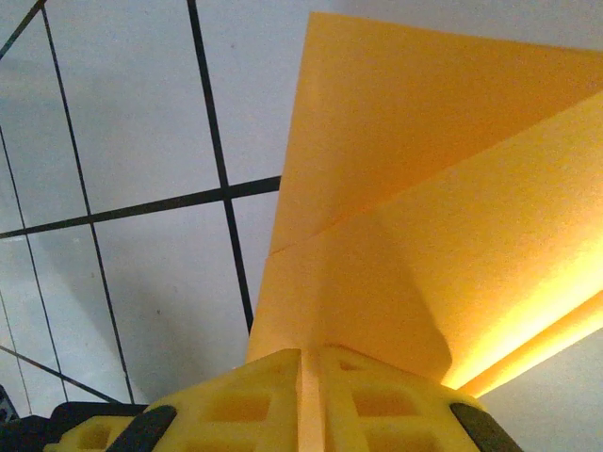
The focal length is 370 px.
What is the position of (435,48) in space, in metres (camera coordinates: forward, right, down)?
(0.061, 0.022, -0.030)

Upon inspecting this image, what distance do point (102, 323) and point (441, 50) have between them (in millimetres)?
199

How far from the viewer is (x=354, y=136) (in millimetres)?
73

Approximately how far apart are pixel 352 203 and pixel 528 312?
36 millimetres

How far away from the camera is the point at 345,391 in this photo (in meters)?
0.068

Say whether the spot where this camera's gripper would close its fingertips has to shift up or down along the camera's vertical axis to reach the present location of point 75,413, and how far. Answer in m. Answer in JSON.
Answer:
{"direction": "down", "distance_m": 0.035}

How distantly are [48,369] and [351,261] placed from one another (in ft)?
0.936

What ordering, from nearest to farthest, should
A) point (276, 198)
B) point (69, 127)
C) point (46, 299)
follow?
point (276, 198)
point (69, 127)
point (46, 299)

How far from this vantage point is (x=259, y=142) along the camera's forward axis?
10.4 centimetres

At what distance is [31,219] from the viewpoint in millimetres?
229

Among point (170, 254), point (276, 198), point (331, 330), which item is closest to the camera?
point (331, 330)

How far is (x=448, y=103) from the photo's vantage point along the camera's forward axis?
6.1 cm

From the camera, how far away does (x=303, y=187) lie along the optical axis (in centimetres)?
8.2

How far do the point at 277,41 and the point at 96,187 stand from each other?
4.64 inches

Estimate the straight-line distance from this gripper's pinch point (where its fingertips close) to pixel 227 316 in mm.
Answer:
43

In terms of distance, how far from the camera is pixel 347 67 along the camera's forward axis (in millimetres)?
71

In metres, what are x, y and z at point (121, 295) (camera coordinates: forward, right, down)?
(0.173, -0.084, 0.030)

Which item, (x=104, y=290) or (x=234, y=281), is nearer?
(x=234, y=281)

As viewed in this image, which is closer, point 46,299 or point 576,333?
point 576,333

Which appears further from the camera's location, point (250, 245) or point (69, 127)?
point (69, 127)

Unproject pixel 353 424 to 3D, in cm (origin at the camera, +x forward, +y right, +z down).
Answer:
(5.8, 0.8, 3.0)

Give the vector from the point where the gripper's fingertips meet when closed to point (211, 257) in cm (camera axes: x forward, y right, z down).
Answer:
(3.3, -3.2, -2.5)

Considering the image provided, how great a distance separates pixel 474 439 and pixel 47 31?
8.66 inches

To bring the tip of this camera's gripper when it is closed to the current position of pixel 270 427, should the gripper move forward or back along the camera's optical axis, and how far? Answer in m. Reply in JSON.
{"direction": "back", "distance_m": 0.036}

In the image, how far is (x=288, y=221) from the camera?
87mm

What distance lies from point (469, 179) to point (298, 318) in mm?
50

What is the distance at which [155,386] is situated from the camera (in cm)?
16.9
